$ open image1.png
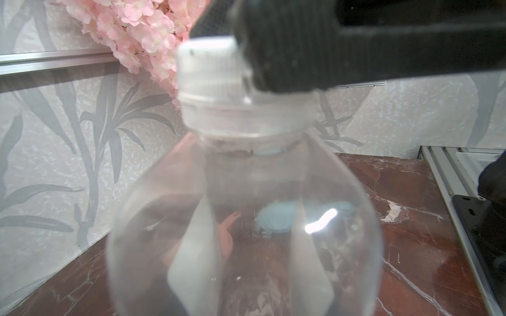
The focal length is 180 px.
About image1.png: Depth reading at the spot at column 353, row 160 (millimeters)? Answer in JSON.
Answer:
{"result_mm": 543}
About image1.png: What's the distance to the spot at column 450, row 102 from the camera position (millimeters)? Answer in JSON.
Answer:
{"result_mm": 459}
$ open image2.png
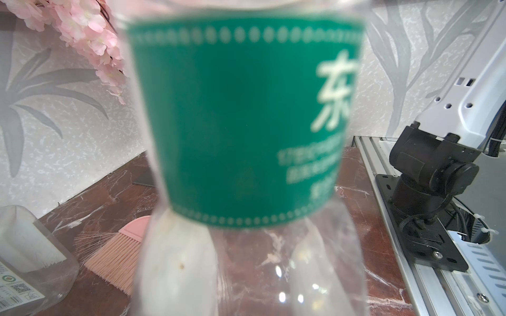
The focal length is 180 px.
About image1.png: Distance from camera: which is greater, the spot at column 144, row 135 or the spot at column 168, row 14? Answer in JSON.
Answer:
{"result": "spot at column 144, row 135"}
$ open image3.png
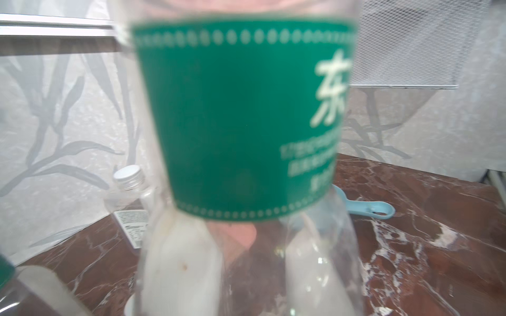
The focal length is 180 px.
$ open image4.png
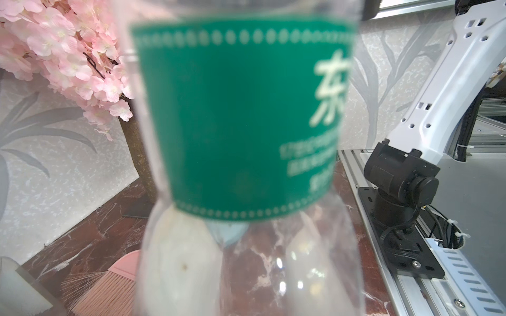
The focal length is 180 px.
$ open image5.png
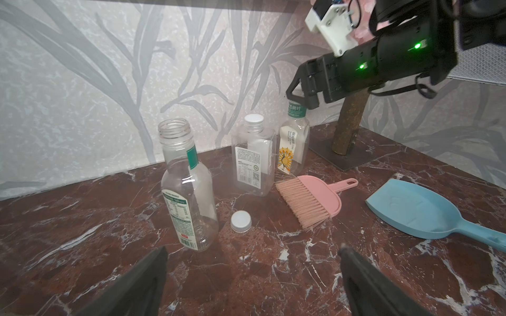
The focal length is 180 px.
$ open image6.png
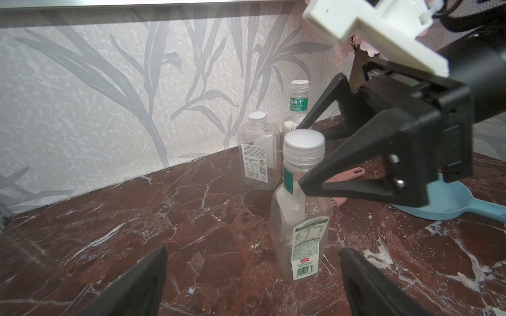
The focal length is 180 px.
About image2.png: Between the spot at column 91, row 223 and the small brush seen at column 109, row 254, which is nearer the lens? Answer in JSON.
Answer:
{"result": "small brush seen at column 109, row 254"}
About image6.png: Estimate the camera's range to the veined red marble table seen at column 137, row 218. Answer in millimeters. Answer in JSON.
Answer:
{"result_mm": 383}
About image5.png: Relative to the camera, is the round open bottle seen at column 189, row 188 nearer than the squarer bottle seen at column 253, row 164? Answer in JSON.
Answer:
{"result": true}
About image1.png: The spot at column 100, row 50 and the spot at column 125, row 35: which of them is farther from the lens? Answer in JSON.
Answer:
{"result": "spot at column 100, row 50"}
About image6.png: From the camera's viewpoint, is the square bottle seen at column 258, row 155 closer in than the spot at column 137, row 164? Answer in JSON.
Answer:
{"result": true}
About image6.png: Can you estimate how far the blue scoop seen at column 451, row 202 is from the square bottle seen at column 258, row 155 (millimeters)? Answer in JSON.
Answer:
{"result_mm": 378}
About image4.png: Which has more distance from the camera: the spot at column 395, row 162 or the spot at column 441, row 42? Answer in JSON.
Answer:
{"result": "spot at column 441, row 42"}
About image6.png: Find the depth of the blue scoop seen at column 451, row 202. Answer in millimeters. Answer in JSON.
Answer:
{"result_mm": 336}
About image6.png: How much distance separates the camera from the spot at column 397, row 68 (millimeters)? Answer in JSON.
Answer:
{"result_mm": 134}
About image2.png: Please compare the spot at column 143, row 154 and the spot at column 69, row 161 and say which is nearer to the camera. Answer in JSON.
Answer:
{"result": "spot at column 69, row 161"}
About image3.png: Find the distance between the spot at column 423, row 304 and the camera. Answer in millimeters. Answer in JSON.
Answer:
{"result_mm": 234}
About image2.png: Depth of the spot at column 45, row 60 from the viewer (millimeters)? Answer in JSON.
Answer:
{"result_mm": 421}
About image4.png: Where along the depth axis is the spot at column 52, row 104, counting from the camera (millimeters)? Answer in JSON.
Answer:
{"result_mm": 468}
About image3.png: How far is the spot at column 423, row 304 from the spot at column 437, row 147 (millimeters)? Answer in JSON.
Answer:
{"result_mm": 440}
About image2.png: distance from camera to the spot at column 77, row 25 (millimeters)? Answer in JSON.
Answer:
{"result_mm": 265}
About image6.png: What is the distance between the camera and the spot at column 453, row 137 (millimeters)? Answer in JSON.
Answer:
{"result_mm": 102}
